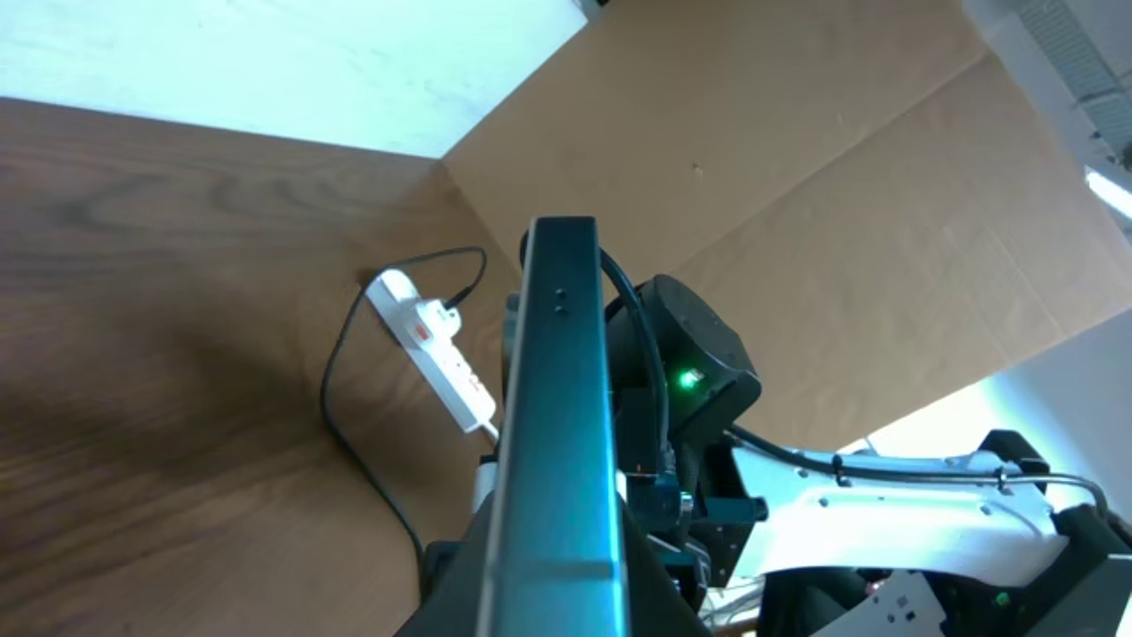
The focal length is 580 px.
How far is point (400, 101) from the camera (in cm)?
80.6
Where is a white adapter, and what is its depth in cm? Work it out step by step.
Pixel: (421, 321)
Edges: (387, 271), (491, 414)
Span in pixels = sqrt((491 - 387)**2 + (414 - 271)**2) = 177 px
True span ~ 20.5 cm
Depth = focal length * true span / span in pixels = 580 * 20.5 / 177 = 67.2 cm
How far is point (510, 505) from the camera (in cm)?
7.0
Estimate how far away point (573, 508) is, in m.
0.07
